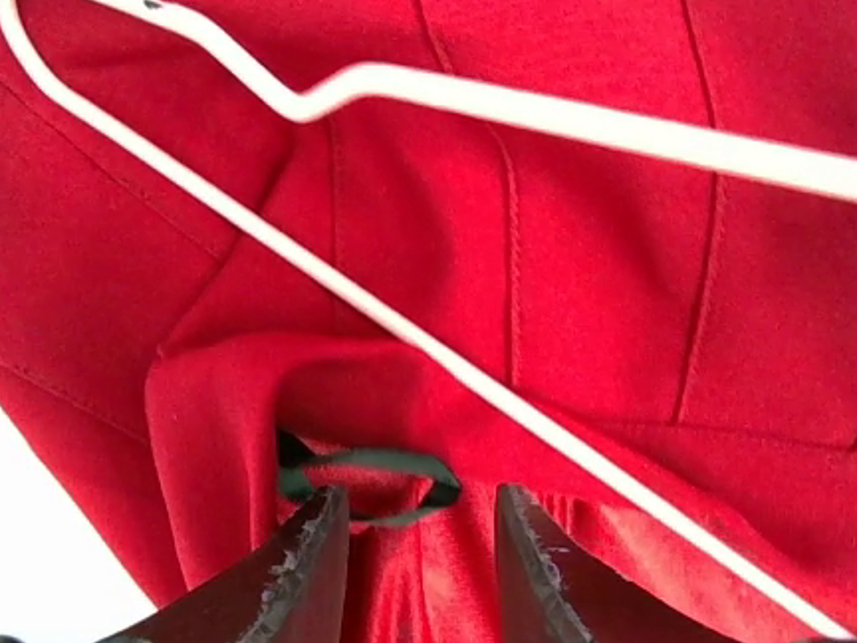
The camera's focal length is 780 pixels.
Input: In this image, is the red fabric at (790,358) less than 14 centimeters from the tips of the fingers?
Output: Yep
